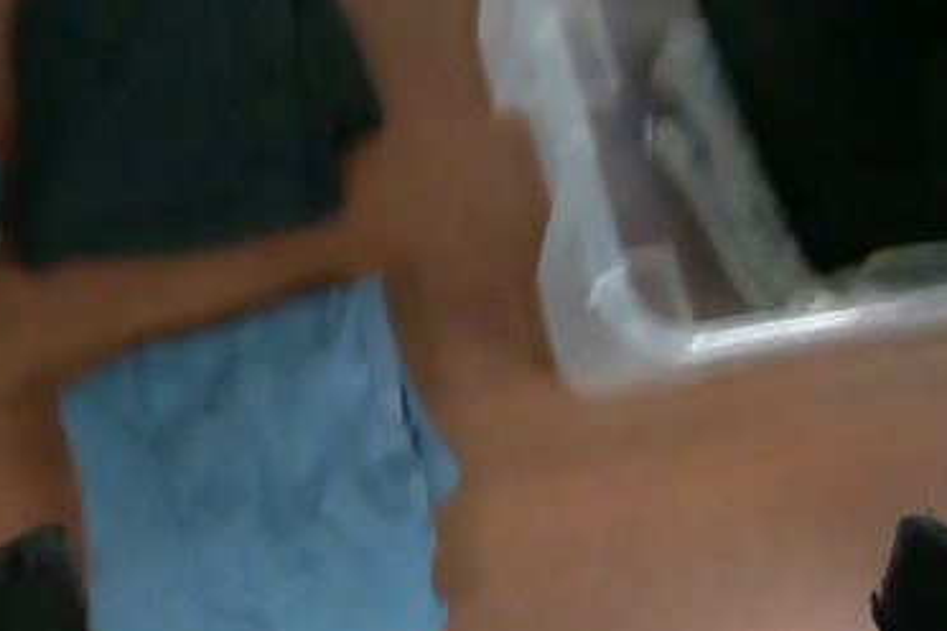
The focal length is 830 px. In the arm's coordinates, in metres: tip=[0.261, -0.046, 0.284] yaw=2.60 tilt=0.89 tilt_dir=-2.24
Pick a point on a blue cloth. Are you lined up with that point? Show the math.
Blue cloth: at (248, 489)
Spot straight below the gripper: (389, 620)
Error right in the picture ≈ -0.059 m
Error up in the picture ≈ 0.048 m
Picture right, in the arm's axes = (cos(yaw), sin(yaw)) = (cos(2.60), sin(2.60)) = (-0.857, 0.516)
Picture up, in the arm's axes = (-sin(yaw), cos(yaw)) = (-0.516, -0.857)
Move = error right × picture right + error up × picture up = -0.059 × (-0.857, 0.516) + 0.048 × (-0.516, -0.857) = (0.026, -0.072) m
Goal = tip + move = (0.261, -0.046) + (0.026, -0.072) = (0.287, -0.118) m
Length of the move = √(0.026² + (-0.072)²) = 0.077 m
Lined up (within 0.02 m)? 0.077 ≥ 0.02, so no
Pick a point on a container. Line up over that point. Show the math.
Container: at (551, 95)
Spot straight below the gripper: (389, 620)
Error right in the picture ≈ 0.048 m
Error up in the picture ≈ 0.189 m
Picture right, in the arm's axes = (cos(yaw), sin(yaw)) = (cos(2.60), sin(2.60)) = (-0.857, 0.516)
Picture up, in the arm's axes = (-sin(yaw), cos(yaw)) = (-0.516, -0.857)
Move = error right × picture right + error up × picture up = 0.048 × (-0.857, 0.516) + 0.189 × (-0.516, -0.857) = (-0.139, -0.137) m
Goal = tip + move = (0.261, -0.046) + (-0.139, -0.137) = (0.122, -0.183) m
Length of the move = √((-0.139)² + (-0.137)²) = 0.195 m
Lined up before moving (within 0.02 m)? 0.195 ≥ 0.02, so no
